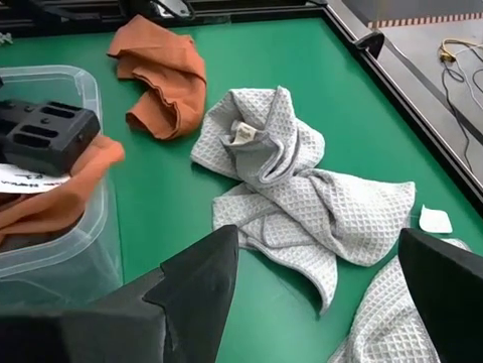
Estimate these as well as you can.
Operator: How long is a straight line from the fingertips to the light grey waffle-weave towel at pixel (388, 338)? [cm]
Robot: 24.6cm.
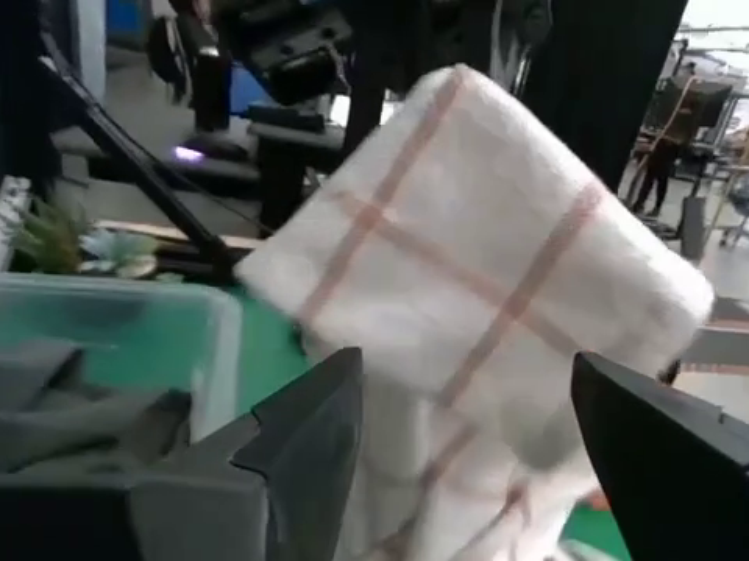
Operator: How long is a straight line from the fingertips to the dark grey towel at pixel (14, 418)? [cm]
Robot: 28.4cm.
